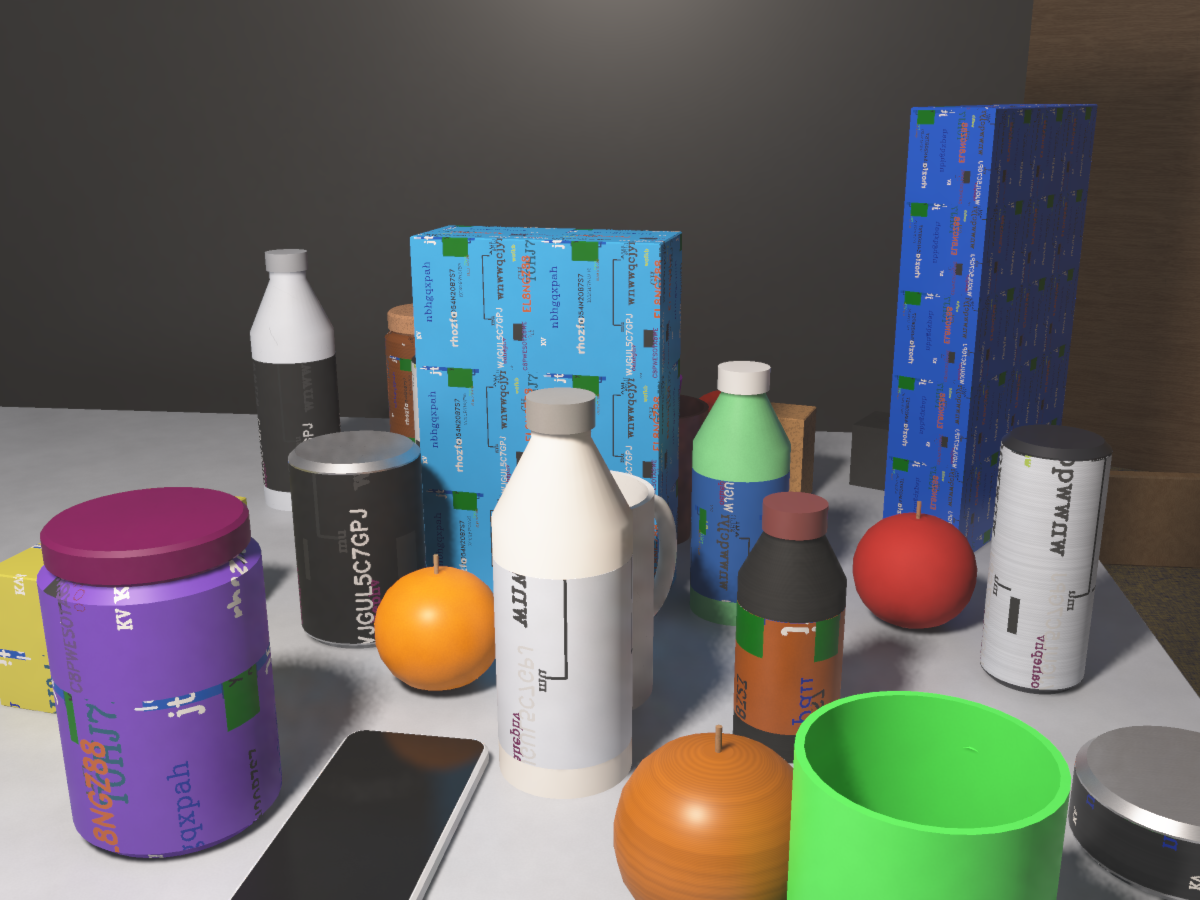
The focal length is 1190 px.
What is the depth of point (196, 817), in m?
0.486
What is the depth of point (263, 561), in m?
0.802
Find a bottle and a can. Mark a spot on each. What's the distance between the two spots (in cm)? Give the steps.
Bottle: at (563, 608), depth ≈ 50.6 cm
Can: at (1044, 557), depth ≈ 59.8 cm
Gap in the image plane ≈ 23.9 cm
Depth gap = 59.8 - 50.6 = 9.2 cm
Straight-line distance = √(gap in the image plane² + depth gap²) = √(23.9² + 9.2²) = 25.6 cm
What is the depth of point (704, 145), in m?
1.168
